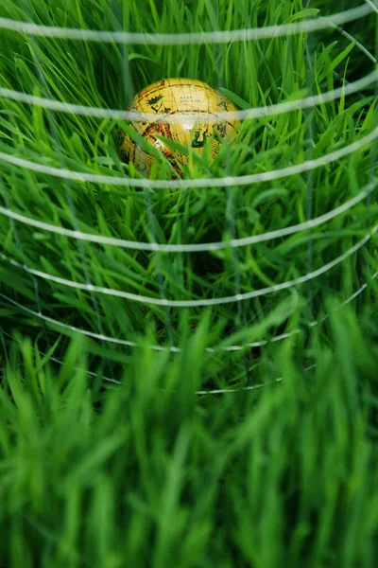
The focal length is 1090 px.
the yellow globe at (x=182, y=128) grasp width ... 0.103 m
depth of the yellow globe at (x=182, y=128) ... 0.933 m
